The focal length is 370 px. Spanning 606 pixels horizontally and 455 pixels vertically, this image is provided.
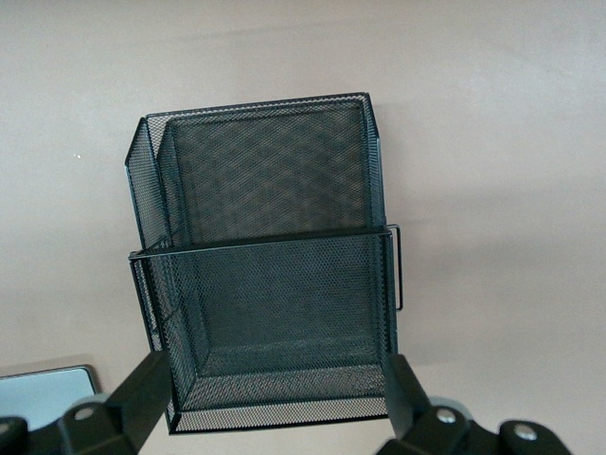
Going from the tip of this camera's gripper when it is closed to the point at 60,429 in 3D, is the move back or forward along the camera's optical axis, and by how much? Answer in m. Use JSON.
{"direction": "back", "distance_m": 0.064}

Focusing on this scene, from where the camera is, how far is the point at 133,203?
0.354 m

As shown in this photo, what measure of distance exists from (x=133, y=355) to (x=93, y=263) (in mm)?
148

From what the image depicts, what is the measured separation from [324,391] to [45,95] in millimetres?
499

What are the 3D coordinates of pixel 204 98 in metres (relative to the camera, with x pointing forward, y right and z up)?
(0.456, -0.127, 0.163)

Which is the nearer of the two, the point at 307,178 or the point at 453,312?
the point at 307,178

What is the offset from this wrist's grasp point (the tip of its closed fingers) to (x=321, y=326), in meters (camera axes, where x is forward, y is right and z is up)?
(0.350, 0.033, -0.077)

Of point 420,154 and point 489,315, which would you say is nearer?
point 420,154

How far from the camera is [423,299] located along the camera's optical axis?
0.511m

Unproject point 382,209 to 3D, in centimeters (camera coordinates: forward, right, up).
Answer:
(36.6, 7.6, 2.0)

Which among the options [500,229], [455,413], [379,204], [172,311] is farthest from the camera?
[500,229]

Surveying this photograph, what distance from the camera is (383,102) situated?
0.455 meters

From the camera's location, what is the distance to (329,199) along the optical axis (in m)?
0.480

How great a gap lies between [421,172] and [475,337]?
10.00 inches

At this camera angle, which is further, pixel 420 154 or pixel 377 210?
pixel 420 154

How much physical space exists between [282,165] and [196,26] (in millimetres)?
195

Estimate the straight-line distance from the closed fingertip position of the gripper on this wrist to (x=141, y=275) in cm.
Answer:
25.0

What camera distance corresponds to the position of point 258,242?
13.97 inches

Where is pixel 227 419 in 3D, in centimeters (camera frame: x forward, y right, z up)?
(39.5, -8.4, -20.7)

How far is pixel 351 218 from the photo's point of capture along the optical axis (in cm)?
48.5

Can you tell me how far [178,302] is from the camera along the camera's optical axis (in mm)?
440

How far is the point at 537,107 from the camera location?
1.489 feet

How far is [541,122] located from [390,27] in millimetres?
224

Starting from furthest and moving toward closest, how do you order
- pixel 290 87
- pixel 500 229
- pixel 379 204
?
pixel 500 229
pixel 290 87
pixel 379 204

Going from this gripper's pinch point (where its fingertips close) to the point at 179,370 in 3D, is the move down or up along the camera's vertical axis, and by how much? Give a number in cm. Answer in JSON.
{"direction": "down", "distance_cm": 10.3}

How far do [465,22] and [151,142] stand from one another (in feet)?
1.286

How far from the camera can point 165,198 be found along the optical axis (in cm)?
42.5
